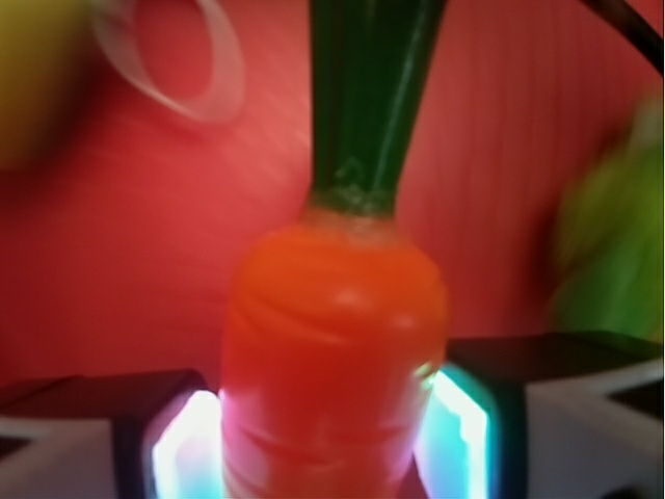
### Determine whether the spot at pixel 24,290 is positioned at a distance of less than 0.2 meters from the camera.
Yep

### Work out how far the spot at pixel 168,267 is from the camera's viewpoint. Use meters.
0.103

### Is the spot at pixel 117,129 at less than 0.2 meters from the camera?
Yep

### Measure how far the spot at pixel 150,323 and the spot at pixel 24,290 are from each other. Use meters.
0.041

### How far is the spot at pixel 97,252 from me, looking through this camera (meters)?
0.101

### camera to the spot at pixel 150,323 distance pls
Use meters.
0.104

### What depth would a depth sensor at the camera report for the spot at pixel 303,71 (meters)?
0.103

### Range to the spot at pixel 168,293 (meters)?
0.104

